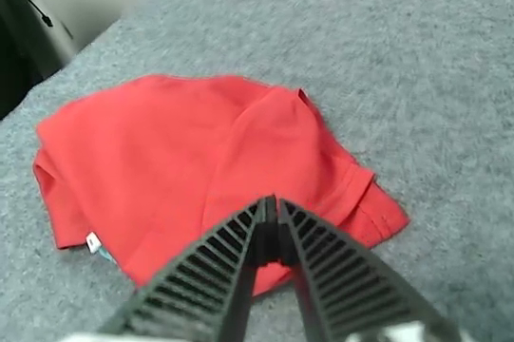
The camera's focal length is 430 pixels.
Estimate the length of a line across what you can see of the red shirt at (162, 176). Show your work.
Physical size ~ 21.8 cm
Endpoints: (43, 197), (341, 147)
Size in pixels = sqrt((341 - 43)**2 + (197 - 147)**2) = 302 px
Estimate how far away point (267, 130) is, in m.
0.26
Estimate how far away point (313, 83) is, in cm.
34.8
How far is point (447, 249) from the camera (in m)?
0.23
